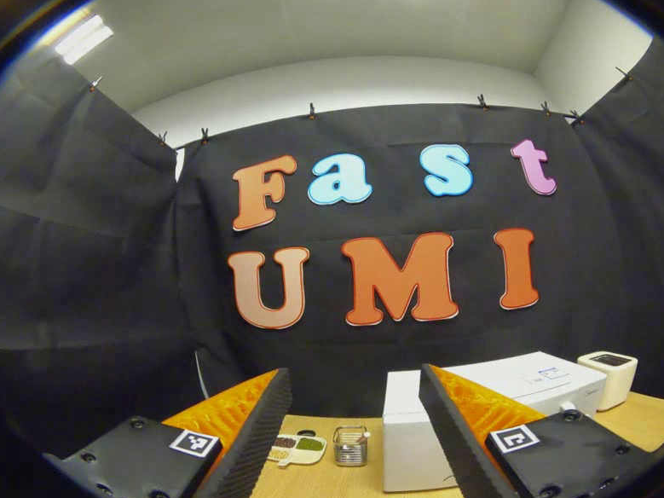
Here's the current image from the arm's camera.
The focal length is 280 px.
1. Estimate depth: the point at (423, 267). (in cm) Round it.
about 83 cm
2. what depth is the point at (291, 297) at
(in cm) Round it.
about 89 cm
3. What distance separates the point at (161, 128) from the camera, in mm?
about 2084 mm
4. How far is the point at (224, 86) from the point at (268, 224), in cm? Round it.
about 217 cm
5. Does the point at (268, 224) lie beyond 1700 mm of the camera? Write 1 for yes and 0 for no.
0
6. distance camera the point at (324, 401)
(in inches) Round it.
about 32 in
